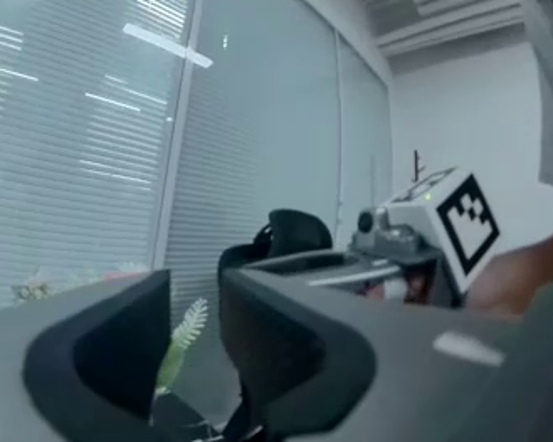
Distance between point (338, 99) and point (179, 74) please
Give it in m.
1.158 m
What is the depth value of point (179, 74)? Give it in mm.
711 mm
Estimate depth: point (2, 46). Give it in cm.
28.0 cm
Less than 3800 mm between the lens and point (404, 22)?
Yes
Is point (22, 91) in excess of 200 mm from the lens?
Yes
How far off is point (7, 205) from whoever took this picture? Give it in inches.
15.8 in
